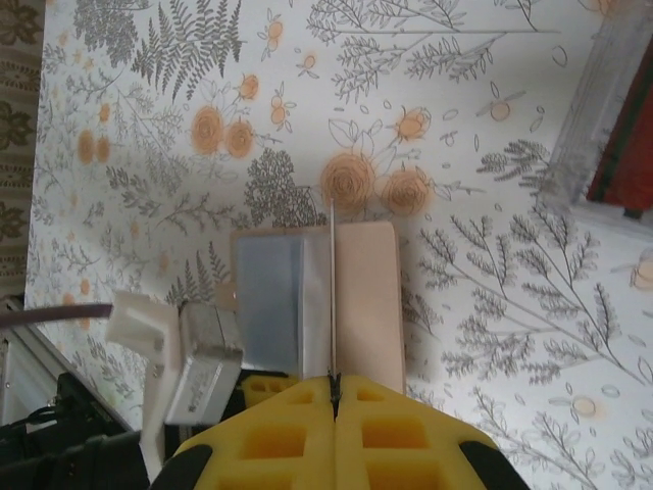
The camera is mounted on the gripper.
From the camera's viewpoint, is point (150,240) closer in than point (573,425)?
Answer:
No
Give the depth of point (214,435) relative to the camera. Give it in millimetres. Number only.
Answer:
65
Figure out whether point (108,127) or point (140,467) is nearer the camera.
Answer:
point (140,467)
